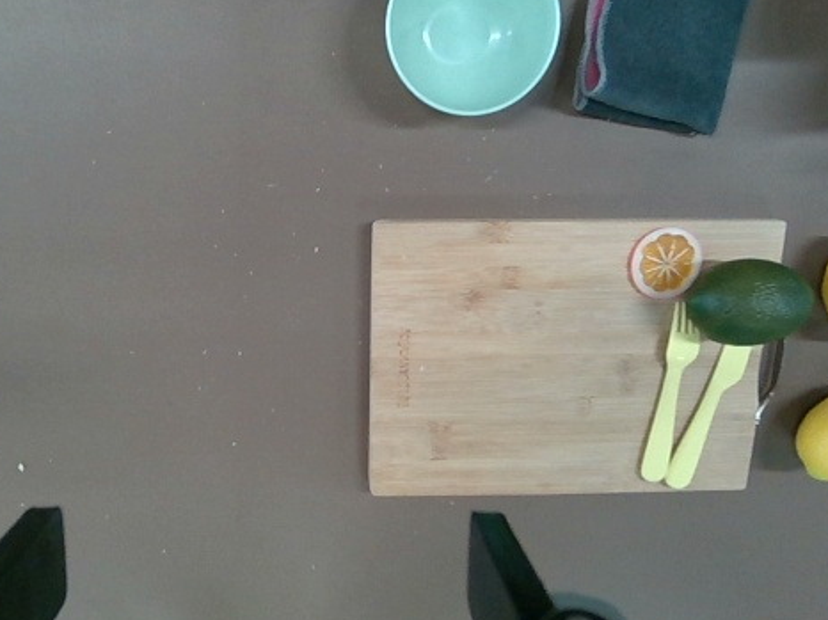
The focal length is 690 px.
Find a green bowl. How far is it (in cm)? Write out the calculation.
Position in the image: (475, 4)
Edge pixels: (386, 23), (560, 23)
Size in pixels = 560 - 386 = 174 px
Real size: about 11.9 cm
Distance from the camera = focal length * real size / size in pixels = 690 * 11.9 / 174 = 47.2 cm
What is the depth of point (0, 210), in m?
0.551
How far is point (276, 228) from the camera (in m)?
0.555
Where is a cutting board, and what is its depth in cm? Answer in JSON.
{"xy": [517, 345], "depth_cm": 56.4}
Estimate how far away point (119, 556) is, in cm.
62.2
